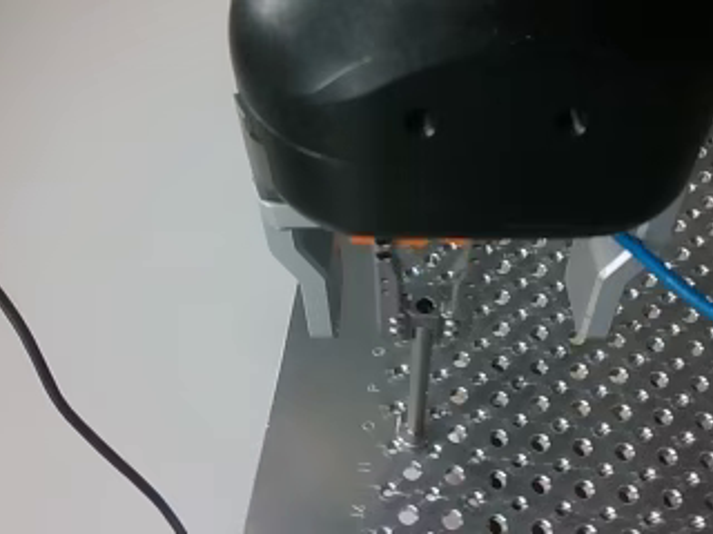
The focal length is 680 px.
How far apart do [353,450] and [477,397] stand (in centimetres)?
6.7

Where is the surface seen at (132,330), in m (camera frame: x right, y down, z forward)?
(-0.119, 0.034, 0.372)

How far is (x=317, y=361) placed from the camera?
0.35 m

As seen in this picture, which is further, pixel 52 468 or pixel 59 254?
pixel 59 254

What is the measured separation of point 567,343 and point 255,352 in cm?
16.4

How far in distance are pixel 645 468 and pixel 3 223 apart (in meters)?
0.38

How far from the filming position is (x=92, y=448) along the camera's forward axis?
1.117ft

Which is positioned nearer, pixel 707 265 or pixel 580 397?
pixel 580 397

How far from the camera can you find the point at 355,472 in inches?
12.43

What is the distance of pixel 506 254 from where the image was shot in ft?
1.24

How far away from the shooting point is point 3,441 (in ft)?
1.13

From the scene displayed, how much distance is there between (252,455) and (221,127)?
8.80 inches

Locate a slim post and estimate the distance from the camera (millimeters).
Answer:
[415, 379], 270 millimeters

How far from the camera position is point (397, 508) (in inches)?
12.05

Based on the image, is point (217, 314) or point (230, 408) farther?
point (217, 314)

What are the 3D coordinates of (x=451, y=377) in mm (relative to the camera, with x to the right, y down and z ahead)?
(48, 56, 340)

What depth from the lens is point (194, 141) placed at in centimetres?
44.9

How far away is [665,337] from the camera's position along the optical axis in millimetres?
346
